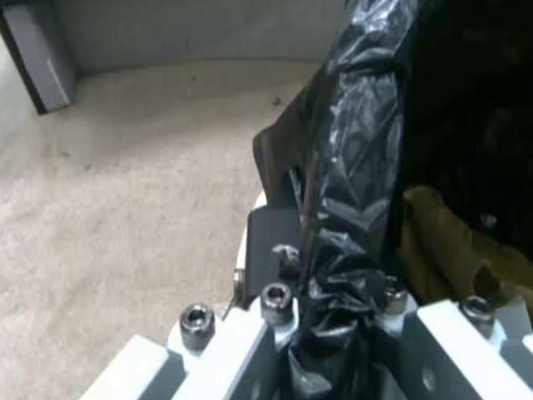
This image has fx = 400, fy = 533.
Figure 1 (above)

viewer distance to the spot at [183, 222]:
56 cm
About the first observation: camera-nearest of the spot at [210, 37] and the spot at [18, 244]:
the spot at [18, 244]
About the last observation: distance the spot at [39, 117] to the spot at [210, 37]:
37 cm
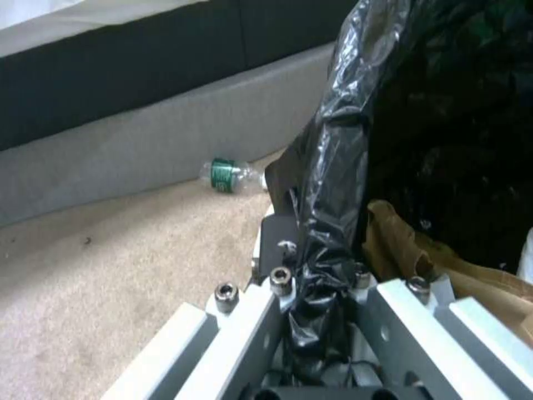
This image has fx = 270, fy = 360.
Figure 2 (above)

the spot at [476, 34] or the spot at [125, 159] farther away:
the spot at [125, 159]
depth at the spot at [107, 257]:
56 cm
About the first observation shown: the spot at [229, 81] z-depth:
78 cm
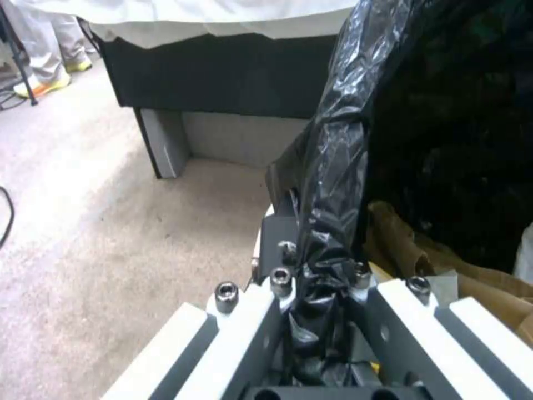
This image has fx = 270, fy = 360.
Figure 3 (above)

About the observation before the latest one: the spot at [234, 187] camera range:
64 cm
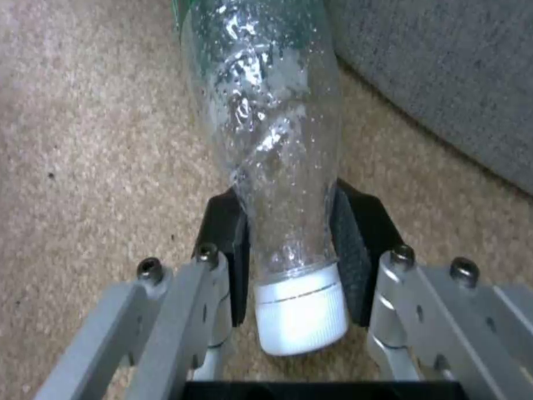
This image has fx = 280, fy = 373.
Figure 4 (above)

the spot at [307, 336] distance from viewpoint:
10 cm
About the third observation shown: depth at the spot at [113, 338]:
49 cm
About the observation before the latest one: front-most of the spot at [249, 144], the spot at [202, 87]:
the spot at [202, 87]
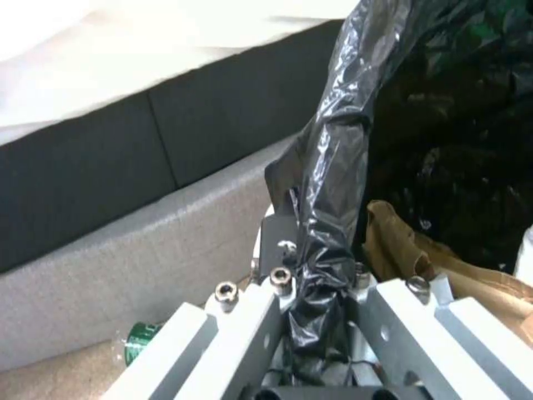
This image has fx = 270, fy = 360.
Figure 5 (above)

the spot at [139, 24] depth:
29 cm
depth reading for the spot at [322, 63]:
44 cm
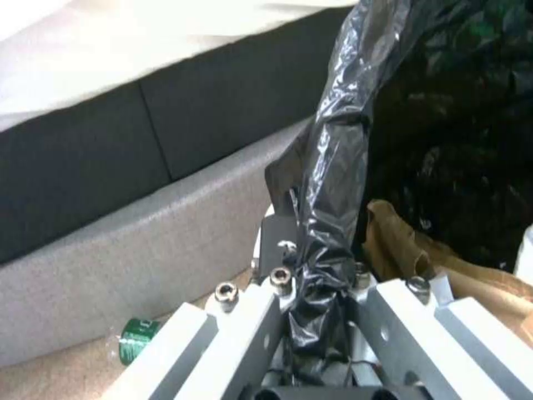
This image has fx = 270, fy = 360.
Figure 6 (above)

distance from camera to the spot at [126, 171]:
39 cm
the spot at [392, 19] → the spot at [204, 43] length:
29 cm
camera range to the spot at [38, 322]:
44 cm
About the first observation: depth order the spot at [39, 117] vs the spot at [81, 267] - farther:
the spot at [39, 117]
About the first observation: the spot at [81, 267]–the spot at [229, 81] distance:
39 cm
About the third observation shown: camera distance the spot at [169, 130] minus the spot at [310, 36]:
32 cm
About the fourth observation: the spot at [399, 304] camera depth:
8 cm
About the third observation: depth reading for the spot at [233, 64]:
52 cm
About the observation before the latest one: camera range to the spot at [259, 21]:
35 cm
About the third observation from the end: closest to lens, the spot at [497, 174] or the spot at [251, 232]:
the spot at [251, 232]
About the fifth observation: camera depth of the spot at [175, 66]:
33 cm
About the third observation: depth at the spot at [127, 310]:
53 cm
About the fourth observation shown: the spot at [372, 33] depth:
13 cm
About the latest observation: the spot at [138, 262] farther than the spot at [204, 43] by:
9 cm
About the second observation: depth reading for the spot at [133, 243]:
57 cm
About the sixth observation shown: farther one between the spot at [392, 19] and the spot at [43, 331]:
the spot at [43, 331]
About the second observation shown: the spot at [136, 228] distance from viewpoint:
59 cm
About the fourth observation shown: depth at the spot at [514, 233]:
13 cm
